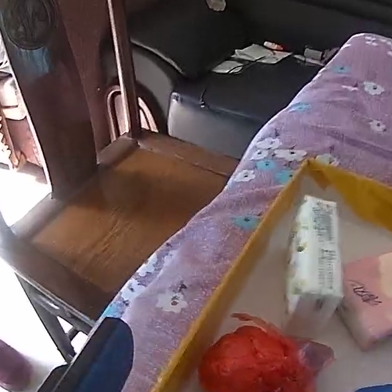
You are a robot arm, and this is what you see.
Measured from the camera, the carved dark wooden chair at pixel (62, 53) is 64.7 cm away.
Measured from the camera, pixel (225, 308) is 22.7 cm away.
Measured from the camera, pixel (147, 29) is 126.4 cm away.
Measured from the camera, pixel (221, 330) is 22.6 cm away.
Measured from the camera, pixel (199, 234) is 30.7 cm away.
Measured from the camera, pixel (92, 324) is 56.4 cm away.
